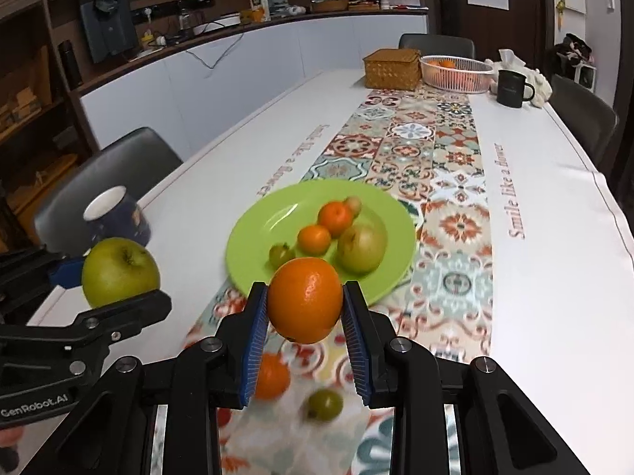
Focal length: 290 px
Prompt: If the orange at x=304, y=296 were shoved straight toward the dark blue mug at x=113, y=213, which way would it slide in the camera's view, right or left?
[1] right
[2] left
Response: [2]

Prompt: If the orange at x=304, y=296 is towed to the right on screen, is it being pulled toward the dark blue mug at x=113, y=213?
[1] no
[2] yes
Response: [1]

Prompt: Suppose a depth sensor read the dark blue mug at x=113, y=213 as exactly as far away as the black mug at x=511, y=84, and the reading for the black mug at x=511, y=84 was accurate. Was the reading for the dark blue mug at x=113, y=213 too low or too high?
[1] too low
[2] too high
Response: [2]

